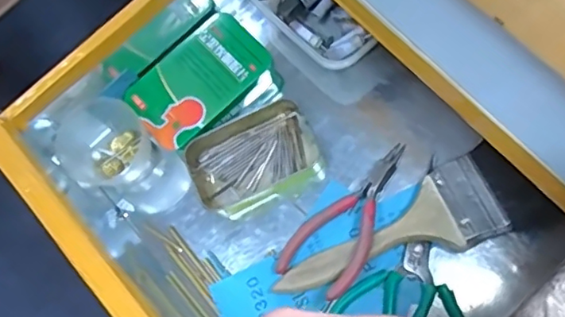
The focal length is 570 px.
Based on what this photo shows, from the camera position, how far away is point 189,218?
0.438 metres

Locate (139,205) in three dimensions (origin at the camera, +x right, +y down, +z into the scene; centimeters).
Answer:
(-11.7, 3.9, 48.2)

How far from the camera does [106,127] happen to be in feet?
1.519

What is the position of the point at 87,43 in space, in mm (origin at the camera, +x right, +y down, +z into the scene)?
(-134, -79, 407)

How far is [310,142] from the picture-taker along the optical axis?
1.427 feet

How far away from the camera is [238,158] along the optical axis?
0.441 m

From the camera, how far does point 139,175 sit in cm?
45.2

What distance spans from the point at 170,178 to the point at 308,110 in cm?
13.3

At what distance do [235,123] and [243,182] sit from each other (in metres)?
0.046

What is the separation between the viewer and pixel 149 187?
0.466 meters

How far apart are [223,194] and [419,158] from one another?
0.151m

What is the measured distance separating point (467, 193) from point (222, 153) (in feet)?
0.611

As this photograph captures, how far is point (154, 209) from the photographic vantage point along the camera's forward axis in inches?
19.32

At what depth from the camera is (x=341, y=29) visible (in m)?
0.446

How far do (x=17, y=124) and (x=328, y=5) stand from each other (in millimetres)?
243

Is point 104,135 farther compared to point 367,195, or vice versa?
point 104,135

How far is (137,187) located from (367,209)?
0.627 feet

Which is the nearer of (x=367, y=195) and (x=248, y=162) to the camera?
(x=367, y=195)

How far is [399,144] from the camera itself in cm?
41.8

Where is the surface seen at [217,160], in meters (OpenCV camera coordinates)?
(-0.050, 0.002, 0.443)
